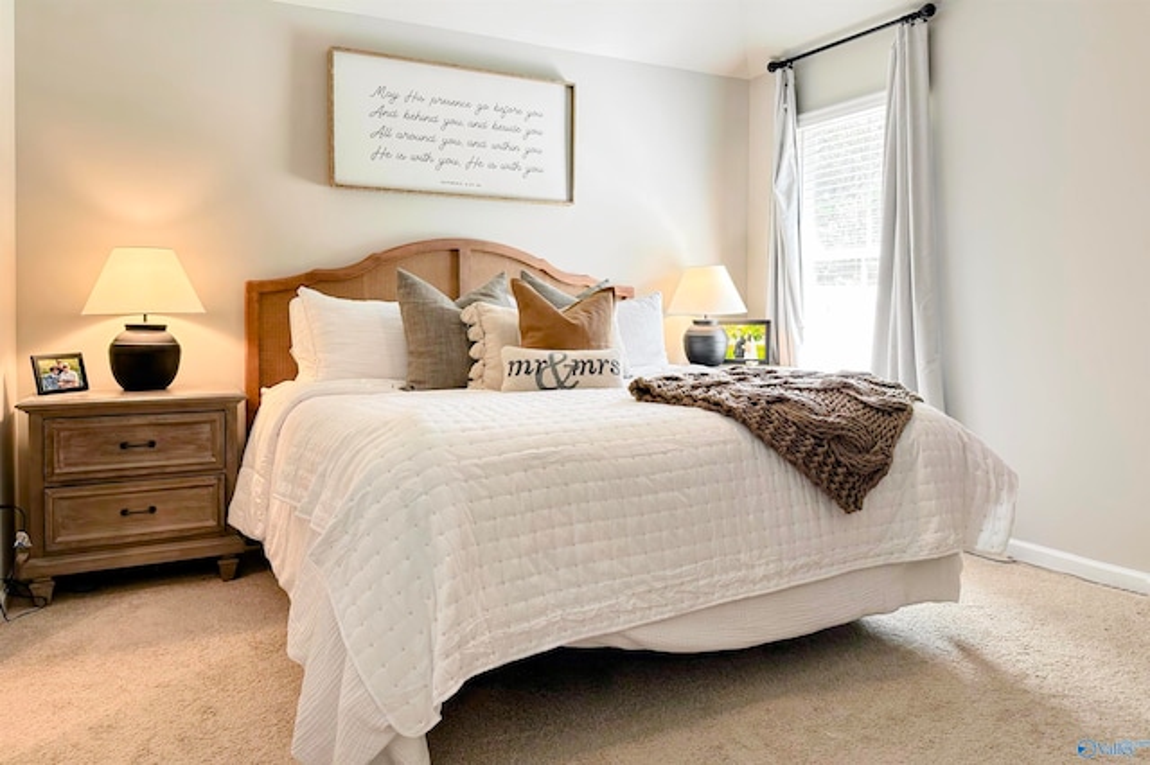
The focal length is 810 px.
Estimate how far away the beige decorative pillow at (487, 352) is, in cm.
299.8
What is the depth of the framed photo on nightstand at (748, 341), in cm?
432.4
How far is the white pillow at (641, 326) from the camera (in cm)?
375.2
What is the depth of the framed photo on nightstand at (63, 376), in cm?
295.3
